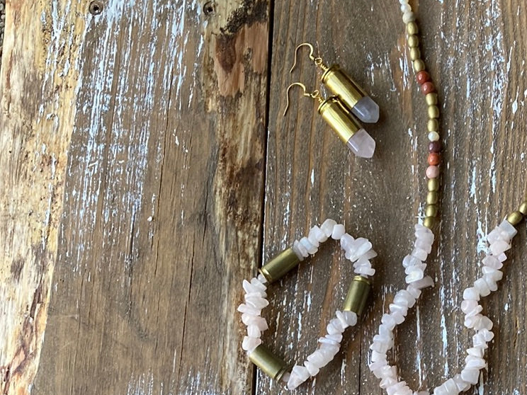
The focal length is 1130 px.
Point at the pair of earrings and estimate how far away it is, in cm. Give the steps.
Position in the image: (341, 104)
Endpoints: (297, 46), (374, 151)
Span in the image = √((374 - 297)² + (151 - 46)²) = 130 px
Physical span ≈ 6.0 cm
Depth = focal length × physical span / span in the image = 1130 × 6.0 / 130 = 52.2 cm
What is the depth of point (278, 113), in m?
0.530
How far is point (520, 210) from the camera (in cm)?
50.4
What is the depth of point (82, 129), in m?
0.535
